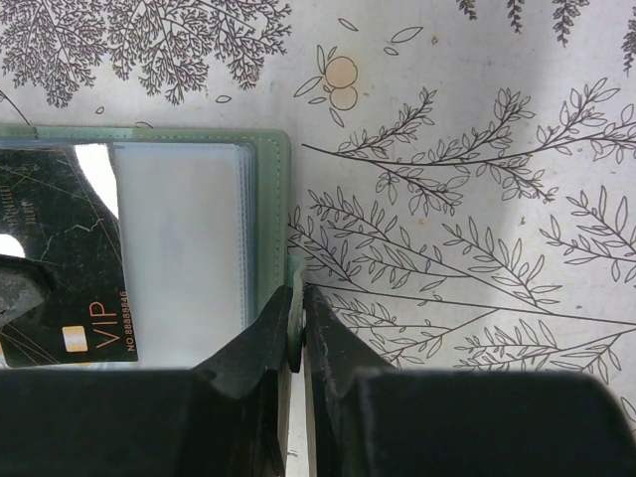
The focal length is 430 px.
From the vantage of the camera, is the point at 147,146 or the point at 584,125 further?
the point at 147,146

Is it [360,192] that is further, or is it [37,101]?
[37,101]

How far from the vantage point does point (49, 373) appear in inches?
1.32

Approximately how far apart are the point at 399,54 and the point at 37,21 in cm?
13.4

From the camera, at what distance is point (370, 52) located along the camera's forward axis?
132 mm

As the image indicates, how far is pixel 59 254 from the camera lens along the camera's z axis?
159mm

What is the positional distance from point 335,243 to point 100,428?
0.389ft

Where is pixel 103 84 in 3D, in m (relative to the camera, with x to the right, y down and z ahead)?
(-0.079, -0.056, 0.154)

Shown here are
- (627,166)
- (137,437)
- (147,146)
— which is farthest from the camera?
(147,146)

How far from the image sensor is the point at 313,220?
0.147 metres

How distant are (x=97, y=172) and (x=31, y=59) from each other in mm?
55

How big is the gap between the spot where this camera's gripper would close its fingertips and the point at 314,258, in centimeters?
1.4

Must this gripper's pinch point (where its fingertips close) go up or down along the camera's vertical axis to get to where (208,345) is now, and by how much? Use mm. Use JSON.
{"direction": "down", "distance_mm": 20}

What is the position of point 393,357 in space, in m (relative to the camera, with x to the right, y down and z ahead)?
(0.026, 0.041, 0.150)

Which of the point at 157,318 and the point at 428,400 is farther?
the point at 157,318

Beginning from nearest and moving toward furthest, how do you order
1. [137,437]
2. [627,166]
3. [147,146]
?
[137,437]
[627,166]
[147,146]

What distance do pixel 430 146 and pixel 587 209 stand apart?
4.9 cm

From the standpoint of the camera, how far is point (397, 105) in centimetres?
13.4

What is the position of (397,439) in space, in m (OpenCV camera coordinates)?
(0.006, 0.014, 0.031)

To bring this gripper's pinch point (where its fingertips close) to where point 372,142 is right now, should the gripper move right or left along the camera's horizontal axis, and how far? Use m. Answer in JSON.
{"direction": "right", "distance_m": 0.024}

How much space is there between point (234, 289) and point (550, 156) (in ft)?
0.359

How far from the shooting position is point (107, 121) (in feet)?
0.514

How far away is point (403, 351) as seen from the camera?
0.488 ft

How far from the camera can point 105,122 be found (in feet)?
0.515

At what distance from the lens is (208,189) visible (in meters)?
0.146

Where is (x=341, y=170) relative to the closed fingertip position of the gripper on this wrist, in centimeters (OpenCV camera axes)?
(1.5, -4.2, -0.8)

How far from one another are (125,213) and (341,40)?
0.095 meters
